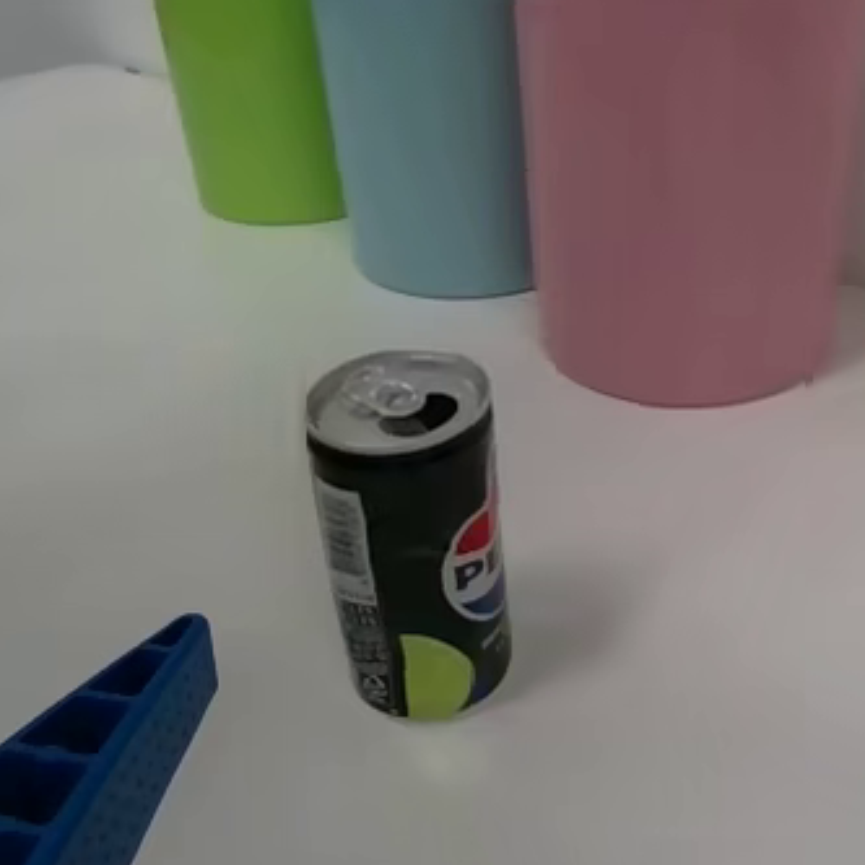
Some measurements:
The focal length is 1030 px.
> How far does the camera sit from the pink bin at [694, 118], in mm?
~405 mm
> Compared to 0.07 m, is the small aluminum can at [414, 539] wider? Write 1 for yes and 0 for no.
0
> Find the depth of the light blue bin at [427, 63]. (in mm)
~507 mm
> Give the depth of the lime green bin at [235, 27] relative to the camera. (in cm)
~61.0 cm
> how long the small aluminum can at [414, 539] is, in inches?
~4.5 in
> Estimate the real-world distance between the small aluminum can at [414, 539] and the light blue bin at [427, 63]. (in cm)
~29.9 cm
